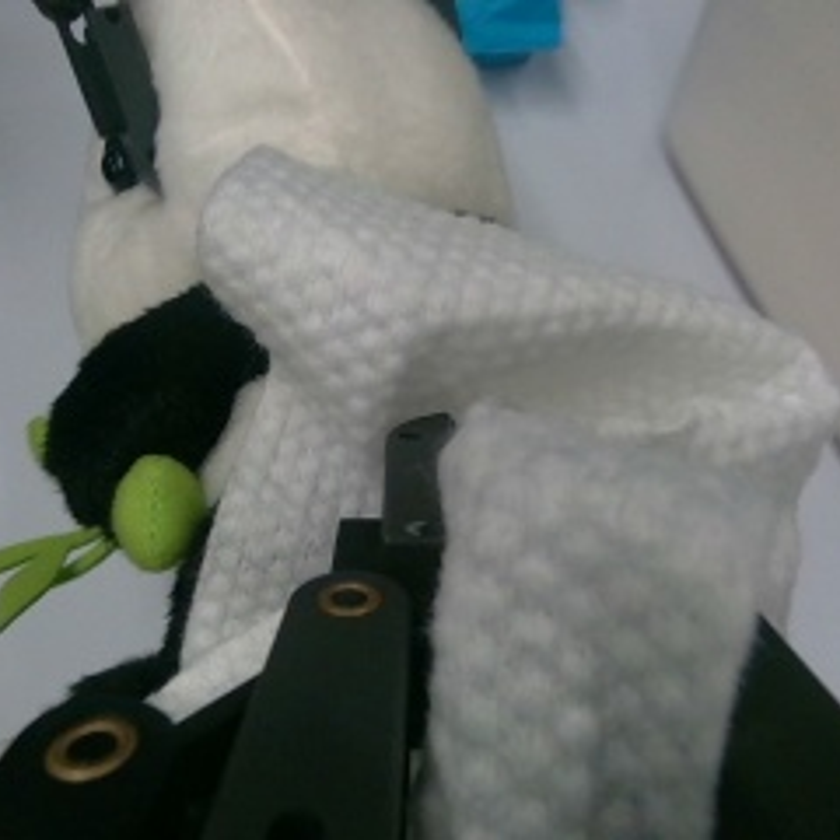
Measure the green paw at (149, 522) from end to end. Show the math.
Physical size ≈ 2.0 cm
Opposite edges: (133, 556), (180, 462)
Size in pixels = √((180 − 133)² + (556 − 462)²) = 105 px
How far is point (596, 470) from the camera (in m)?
0.065
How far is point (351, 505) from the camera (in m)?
0.116
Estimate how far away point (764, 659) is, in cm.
6.9
